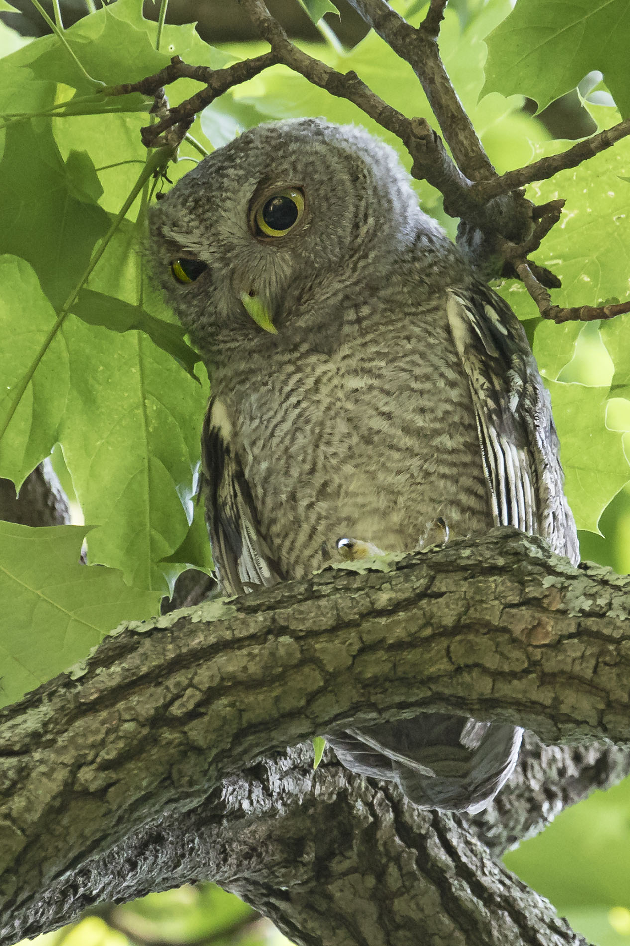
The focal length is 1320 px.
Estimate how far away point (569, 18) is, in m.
0.305
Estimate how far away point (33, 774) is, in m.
0.262
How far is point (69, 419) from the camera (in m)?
0.360
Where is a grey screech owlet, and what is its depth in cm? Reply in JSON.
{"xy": [355, 394], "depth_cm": 34.6}
